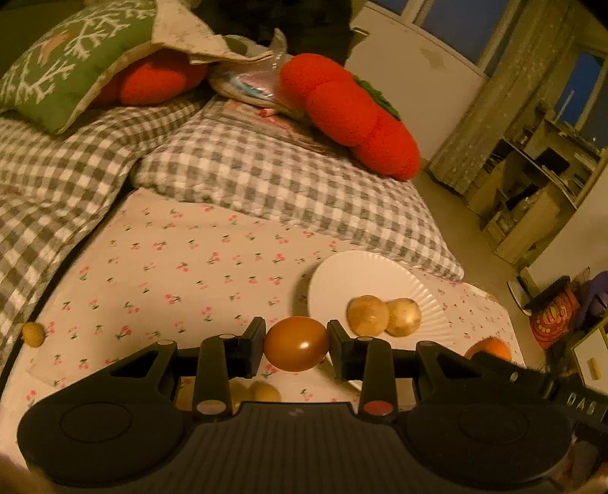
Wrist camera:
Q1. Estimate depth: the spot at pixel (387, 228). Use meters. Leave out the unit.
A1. 0.457

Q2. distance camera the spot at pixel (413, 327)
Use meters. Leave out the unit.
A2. 0.328

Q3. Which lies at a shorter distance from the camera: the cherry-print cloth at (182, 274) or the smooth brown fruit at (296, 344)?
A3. smooth brown fruit

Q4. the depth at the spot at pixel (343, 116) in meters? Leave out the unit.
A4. 0.440

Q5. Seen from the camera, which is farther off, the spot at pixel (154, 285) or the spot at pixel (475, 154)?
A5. spot at pixel (475, 154)

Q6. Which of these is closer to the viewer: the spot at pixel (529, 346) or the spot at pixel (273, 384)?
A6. spot at pixel (273, 384)

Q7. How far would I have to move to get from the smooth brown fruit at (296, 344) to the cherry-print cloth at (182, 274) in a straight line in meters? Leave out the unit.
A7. 0.227

